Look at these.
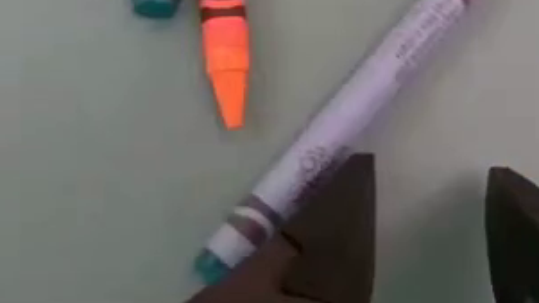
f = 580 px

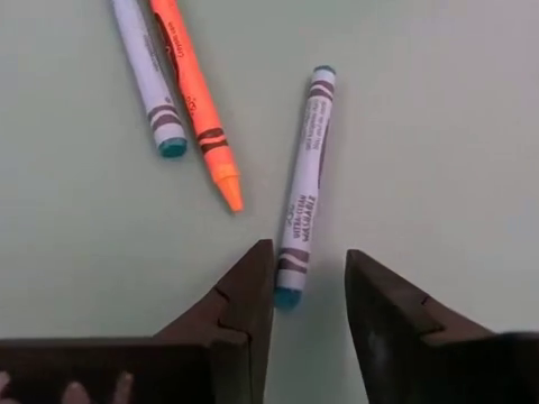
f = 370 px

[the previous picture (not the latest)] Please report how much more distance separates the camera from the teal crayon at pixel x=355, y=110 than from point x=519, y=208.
approx. 2.1 centimeters

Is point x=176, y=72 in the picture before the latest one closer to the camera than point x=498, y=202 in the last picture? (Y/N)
Y

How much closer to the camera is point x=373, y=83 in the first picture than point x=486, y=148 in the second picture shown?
3.1 centimeters

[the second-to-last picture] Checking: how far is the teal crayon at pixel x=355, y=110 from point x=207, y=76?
approx. 2.8 centimeters

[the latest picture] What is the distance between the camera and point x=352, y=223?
approx. 11.7 centimeters

